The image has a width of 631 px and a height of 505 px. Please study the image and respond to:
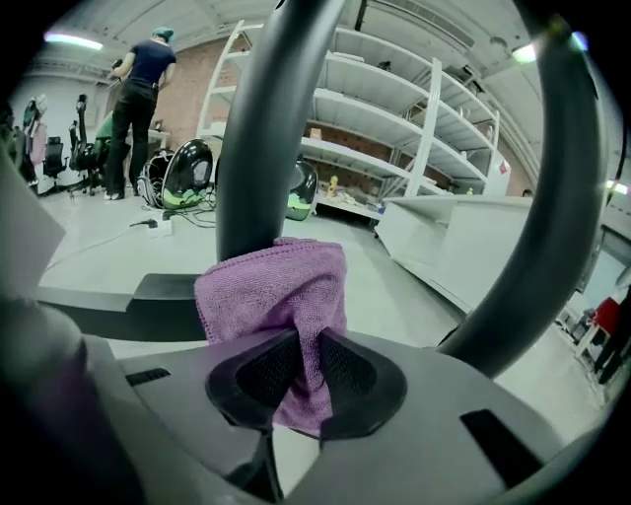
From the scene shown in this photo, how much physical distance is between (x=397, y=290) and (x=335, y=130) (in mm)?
1857

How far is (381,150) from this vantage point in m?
1.52

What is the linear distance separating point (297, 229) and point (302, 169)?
0.43 m

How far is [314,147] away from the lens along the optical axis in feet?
3.46

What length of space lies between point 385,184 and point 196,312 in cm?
202.4

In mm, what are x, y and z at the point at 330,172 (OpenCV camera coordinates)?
(222, -989, 1669)

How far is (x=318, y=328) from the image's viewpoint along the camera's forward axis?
9.8 centimetres

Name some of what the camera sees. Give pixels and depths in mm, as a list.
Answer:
- cloth (281, 291): 97 mm
- post (271, 129): 64 mm

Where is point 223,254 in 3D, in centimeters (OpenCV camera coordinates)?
(-6.3, 0.1, 9.6)

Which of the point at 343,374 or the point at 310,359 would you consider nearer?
the point at 343,374

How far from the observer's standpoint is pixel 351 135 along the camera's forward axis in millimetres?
1469

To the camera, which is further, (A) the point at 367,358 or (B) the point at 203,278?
(B) the point at 203,278

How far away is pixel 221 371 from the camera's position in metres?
0.05

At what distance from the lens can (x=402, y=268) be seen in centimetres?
67.3

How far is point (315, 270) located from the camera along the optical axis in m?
0.10

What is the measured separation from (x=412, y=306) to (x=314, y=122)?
197.2cm

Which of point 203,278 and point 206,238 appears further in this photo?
point 206,238

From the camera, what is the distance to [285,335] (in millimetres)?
90
